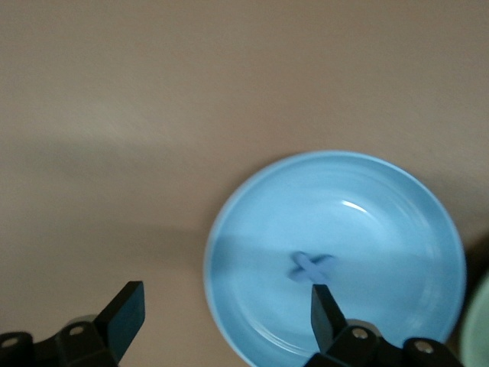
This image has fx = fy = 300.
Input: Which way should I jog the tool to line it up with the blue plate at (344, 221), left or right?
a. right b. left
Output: a.
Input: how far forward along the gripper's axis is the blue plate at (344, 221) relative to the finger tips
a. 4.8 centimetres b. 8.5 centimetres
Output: b.
